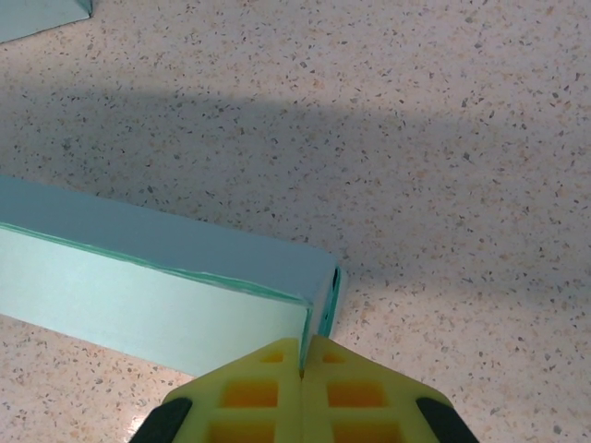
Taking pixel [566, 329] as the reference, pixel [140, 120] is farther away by 2 inches.
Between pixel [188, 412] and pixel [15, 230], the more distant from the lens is pixel [15, 230].
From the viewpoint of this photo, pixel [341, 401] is 3 inches away.
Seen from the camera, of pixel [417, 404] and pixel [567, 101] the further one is pixel [567, 101].
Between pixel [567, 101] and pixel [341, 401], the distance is 8 inches.
